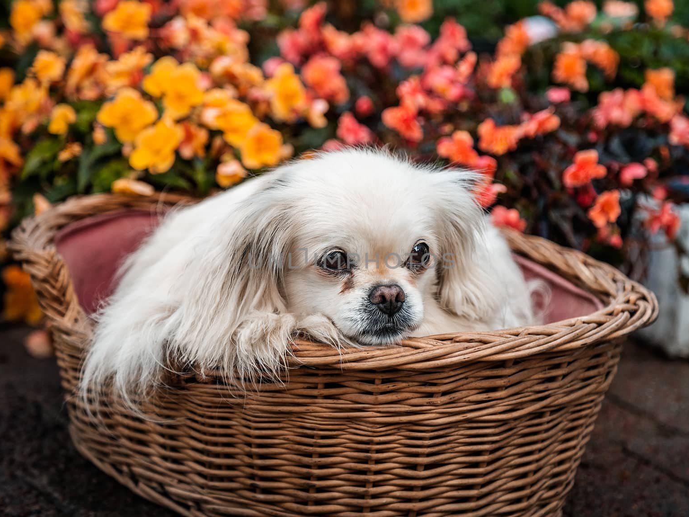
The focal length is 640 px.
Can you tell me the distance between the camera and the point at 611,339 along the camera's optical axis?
5.74 feet

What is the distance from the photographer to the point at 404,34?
12.5 ft

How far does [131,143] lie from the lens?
2.75 metres

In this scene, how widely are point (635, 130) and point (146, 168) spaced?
7.55 feet

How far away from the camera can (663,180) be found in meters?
2.92

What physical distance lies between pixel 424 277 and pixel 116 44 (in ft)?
7.89

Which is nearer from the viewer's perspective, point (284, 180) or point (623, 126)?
point (284, 180)

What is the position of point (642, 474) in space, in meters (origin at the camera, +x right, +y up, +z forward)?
(1.07, -0.77, 2.27)

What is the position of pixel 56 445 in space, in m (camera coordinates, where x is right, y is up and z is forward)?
(-1.09, -0.70, 2.41)

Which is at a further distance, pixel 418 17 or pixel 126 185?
pixel 418 17

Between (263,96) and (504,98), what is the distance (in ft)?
3.85

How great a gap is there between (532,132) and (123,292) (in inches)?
70.3

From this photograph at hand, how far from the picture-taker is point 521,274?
232 cm

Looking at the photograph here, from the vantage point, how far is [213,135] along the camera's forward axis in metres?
2.89

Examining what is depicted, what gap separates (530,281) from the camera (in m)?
2.45

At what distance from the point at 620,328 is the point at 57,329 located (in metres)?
1.68

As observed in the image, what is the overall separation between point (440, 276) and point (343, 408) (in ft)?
2.18

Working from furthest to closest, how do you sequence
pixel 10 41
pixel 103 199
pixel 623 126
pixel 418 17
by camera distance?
pixel 418 17 → pixel 10 41 → pixel 623 126 → pixel 103 199

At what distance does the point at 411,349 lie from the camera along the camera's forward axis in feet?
5.09

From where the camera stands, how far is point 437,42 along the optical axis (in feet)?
13.1

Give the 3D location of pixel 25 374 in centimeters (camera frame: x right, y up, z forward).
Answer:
(-150, -55, 300)

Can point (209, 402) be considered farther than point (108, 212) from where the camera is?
No

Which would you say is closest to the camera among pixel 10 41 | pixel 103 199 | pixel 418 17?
pixel 103 199
